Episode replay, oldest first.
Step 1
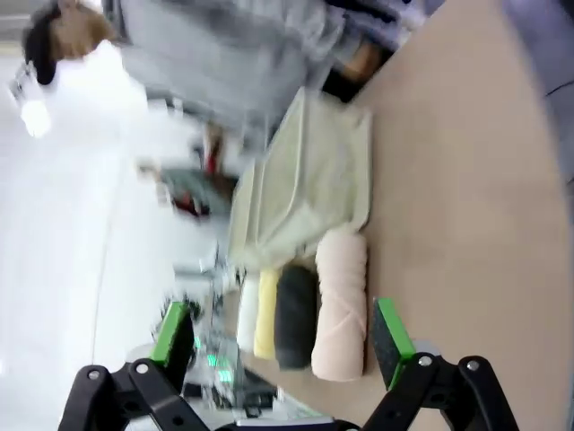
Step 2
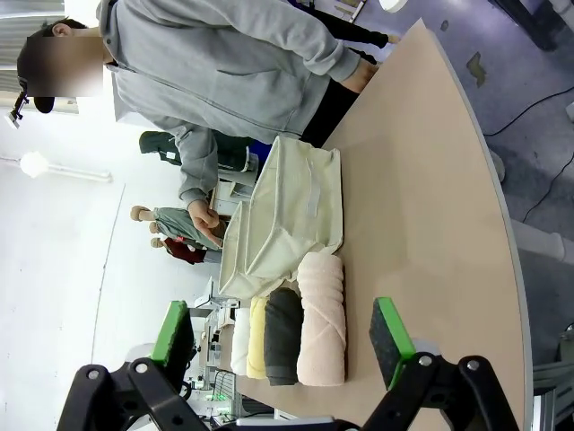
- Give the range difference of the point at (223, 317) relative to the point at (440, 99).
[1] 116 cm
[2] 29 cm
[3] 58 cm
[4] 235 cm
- [4] 235 cm
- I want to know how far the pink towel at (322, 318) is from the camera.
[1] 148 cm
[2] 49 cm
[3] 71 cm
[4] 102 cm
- [2] 49 cm
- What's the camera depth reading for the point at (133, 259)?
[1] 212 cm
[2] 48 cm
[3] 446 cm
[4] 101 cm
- [3] 446 cm
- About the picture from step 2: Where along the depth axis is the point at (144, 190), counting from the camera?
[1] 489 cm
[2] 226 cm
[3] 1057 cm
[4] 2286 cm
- [1] 489 cm
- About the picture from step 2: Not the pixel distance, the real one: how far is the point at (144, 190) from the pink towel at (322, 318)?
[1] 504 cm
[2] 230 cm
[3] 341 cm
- [1] 504 cm
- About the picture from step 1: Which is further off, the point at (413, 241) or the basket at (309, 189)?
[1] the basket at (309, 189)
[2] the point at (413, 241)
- [1] the basket at (309, 189)
